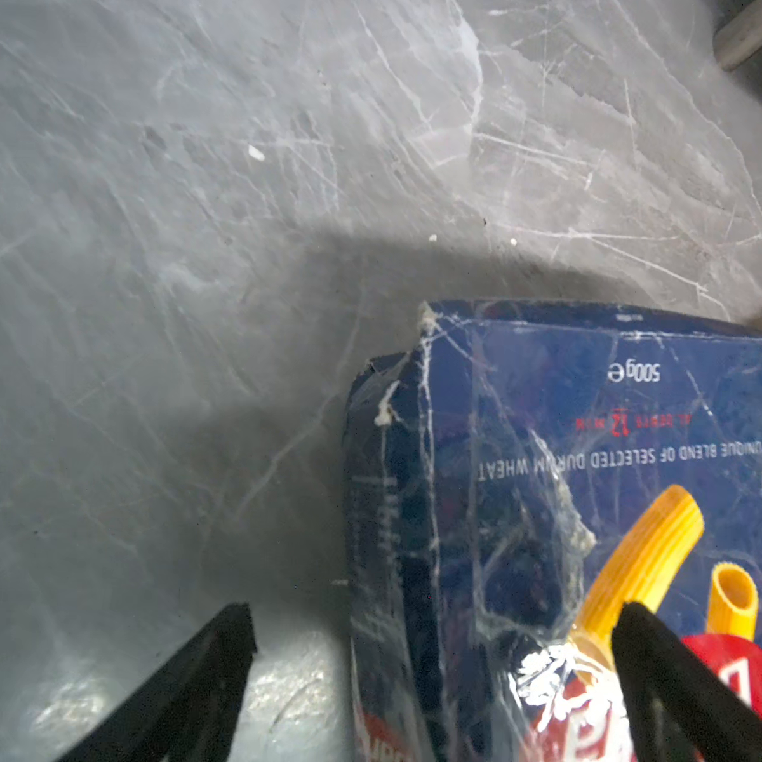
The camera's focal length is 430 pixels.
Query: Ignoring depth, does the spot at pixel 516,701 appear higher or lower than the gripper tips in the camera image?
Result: lower
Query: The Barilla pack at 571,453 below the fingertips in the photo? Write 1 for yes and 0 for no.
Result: 0
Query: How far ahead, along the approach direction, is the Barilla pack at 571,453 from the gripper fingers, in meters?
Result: approx. 0.029 m
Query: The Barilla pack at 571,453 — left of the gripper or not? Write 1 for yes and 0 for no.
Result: 0
